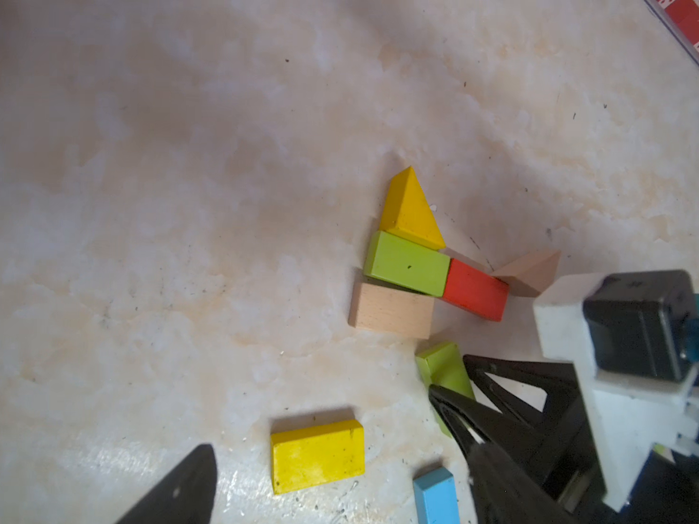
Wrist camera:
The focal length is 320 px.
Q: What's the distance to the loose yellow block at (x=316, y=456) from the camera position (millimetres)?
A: Around 203 mm.
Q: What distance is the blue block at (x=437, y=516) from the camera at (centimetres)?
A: That's 23.5 cm.
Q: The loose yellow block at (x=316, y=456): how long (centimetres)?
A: Best guess, 6.0 cm.
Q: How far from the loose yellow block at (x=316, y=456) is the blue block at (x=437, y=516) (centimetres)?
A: Roughly 10.8 cm.
